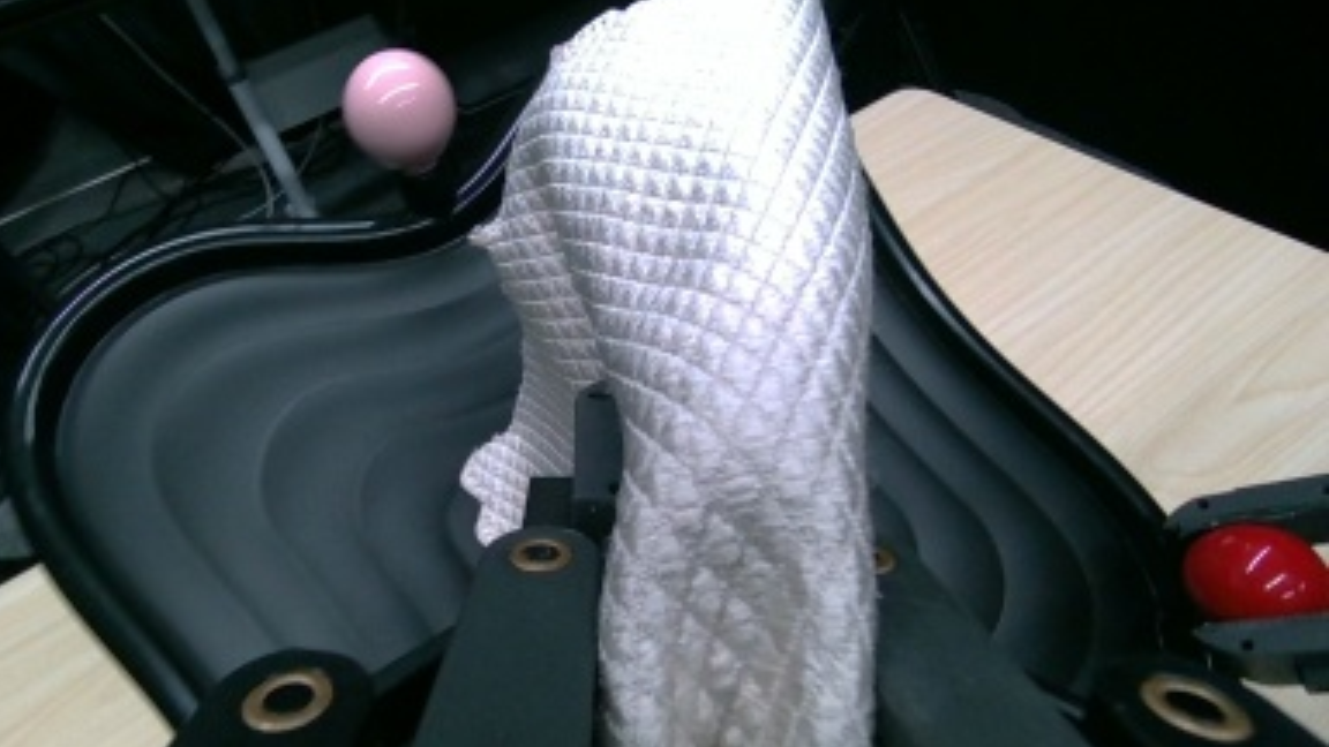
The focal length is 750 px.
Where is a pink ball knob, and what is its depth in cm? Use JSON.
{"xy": [399, 108], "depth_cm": 20.7}
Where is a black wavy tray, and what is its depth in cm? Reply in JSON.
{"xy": [271, 382], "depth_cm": 23.0}
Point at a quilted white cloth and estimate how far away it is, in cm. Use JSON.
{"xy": [738, 669], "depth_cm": 6.9}
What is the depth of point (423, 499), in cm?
23.1
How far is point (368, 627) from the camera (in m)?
0.210
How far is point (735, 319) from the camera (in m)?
0.074
